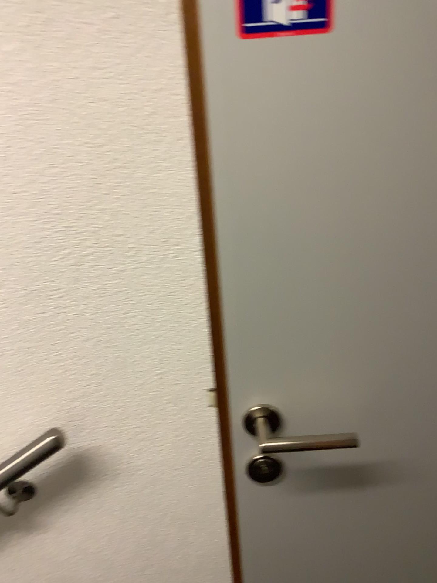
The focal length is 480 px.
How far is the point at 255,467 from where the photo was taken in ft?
2.30

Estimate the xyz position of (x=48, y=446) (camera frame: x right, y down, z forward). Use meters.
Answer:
(-0.32, 0.31, 0.93)

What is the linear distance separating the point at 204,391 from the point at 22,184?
53cm

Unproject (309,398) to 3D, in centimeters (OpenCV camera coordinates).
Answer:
(12, 15, 65)

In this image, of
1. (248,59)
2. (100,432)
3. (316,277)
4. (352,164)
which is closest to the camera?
(248,59)

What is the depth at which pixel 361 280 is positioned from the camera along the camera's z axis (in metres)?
0.58

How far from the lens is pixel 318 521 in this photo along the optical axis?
2.48 feet

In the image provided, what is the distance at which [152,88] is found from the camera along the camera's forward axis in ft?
2.40

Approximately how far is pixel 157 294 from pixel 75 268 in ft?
0.49

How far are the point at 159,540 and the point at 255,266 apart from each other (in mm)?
851

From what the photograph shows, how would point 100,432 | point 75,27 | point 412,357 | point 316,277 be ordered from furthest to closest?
point 100,432 > point 75,27 > point 412,357 > point 316,277

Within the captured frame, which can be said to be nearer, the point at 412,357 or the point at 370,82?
the point at 370,82

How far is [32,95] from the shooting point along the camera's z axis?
2.36 feet

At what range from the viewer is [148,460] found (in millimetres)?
1034

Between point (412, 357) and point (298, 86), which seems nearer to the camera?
point (298, 86)

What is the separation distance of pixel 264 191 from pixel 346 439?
1.19ft

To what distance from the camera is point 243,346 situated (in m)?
0.62

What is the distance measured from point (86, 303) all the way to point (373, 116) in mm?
576

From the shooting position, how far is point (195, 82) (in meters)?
0.75

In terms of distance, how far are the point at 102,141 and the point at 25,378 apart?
47cm

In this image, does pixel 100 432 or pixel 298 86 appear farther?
pixel 100 432

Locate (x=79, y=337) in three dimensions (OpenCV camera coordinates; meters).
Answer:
(-0.25, 0.10, 0.89)

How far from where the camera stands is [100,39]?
2.28ft
